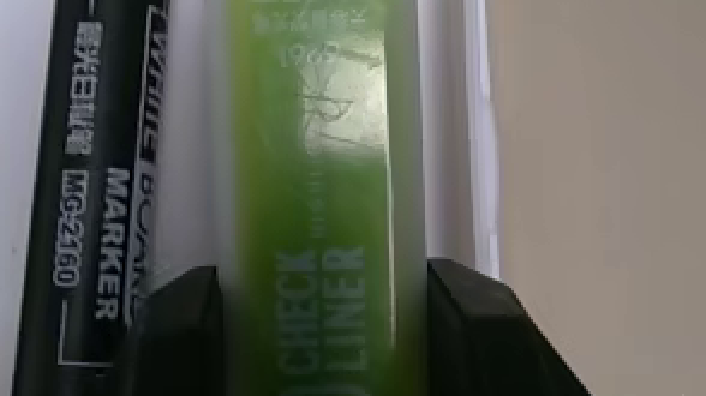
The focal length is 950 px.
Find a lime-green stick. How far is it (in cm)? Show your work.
Location: (315, 162)
Edges: (227, 291), (423, 288)
Apparent span = √((423 - 227)² + (291 - 288)²) = 196 px
Real span ≈ 2.2 cm
Distance = focal length × real span / apparent span = 950 × 2.2 / 196 = 10.7 cm
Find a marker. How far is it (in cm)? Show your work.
Location: (102, 162)
Edges: (46, 93), (161, 105)
Apparent span = √((161 - 46)² + (105 - 93)²) = 116 px
Real span ≈ 1.7 cm
Distance = focal length × real span / apparent span = 950 × 1.7 / 116 = 13.9 cm
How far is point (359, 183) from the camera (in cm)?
10.5
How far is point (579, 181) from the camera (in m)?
0.144
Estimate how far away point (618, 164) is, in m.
0.143
